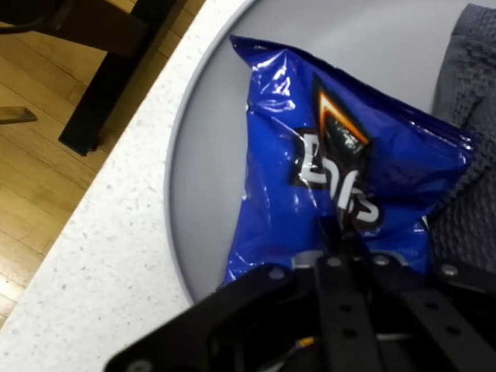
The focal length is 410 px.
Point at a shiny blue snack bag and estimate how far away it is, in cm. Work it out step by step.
Location: (354, 157)
Opposite edges: (247, 160), (467, 166)
Size in the image = sqrt((467 - 247)^2 + (166 - 160)^2) = 220 px
Real size ≈ 8.1 cm
Distance from the camera = focal length * real size / size in the image = 410 * 8.1 / 220 = 15.1 cm
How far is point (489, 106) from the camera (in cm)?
18.5
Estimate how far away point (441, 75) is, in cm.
20.3
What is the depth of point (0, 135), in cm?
106.9
